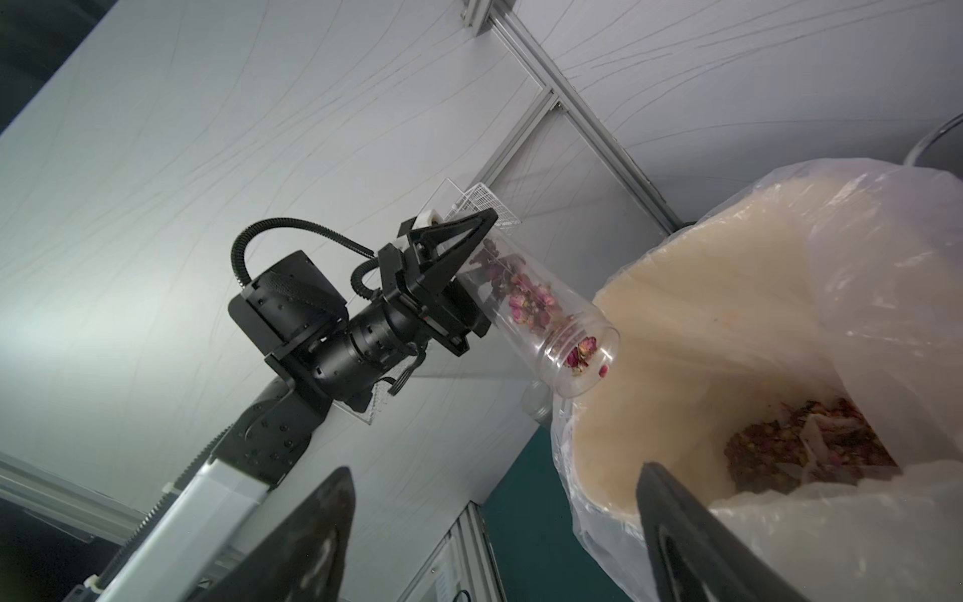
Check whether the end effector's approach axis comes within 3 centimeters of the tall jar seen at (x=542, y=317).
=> no
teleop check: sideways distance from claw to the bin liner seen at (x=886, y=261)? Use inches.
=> right 6.3 inches
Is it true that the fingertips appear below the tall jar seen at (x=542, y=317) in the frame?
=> yes
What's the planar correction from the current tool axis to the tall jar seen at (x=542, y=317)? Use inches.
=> right 1.3 inches and down 1.3 inches
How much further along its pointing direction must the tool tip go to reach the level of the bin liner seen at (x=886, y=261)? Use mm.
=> approximately 68 millimeters
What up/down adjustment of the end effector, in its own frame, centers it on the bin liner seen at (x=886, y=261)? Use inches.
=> up 1.4 inches
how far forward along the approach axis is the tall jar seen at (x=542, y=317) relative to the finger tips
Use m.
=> approximately 0.142 meters
